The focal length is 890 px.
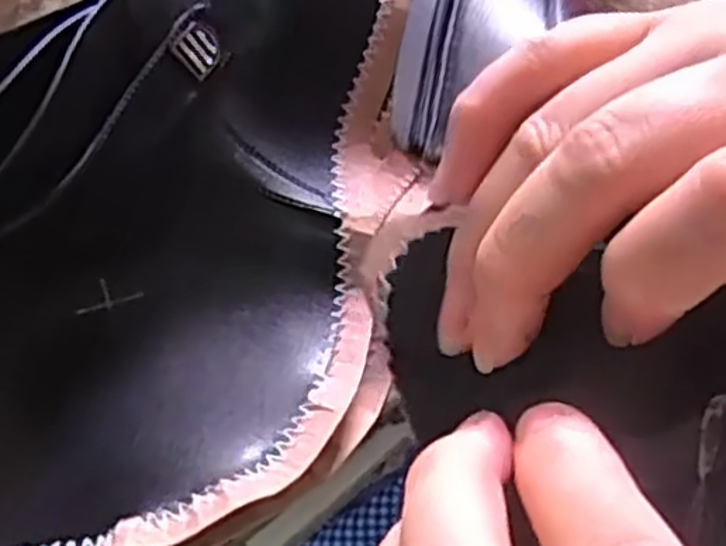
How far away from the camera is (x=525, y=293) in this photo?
0.159 meters

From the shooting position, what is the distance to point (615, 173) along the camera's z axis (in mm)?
144

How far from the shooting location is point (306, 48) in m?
0.374

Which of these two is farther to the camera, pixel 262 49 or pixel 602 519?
pixel 262 49

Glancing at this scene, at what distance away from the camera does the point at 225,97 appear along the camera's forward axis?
0.366m

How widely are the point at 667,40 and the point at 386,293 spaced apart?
9.6cm

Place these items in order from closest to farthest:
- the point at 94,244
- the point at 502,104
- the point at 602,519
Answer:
the point at 602,519 → the point at 502,104 → the point at 94,244

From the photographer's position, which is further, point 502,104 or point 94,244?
point 94,244

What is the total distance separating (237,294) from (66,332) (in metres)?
0.067

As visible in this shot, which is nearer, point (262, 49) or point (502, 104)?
point (502, 104)

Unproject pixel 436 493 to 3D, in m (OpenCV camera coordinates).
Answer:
(0.012, 0.033, 0.138)

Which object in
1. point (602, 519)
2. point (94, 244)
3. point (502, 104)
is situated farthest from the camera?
point (94, 244)

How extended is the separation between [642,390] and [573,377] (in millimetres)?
13

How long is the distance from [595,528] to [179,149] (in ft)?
0.898

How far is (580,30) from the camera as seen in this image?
172 millimetres

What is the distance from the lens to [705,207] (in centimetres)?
13.0

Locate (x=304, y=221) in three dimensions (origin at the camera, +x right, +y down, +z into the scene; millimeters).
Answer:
(-23, -22, 371)

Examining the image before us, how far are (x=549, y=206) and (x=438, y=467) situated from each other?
0.047 metres

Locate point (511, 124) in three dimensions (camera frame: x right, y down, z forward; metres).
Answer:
(0.029, -0.029, 0.169)

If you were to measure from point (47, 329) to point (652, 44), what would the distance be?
28.4cm

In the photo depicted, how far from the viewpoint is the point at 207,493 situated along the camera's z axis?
305 millimetres

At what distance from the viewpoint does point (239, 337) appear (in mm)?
360

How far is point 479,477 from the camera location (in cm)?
14.0
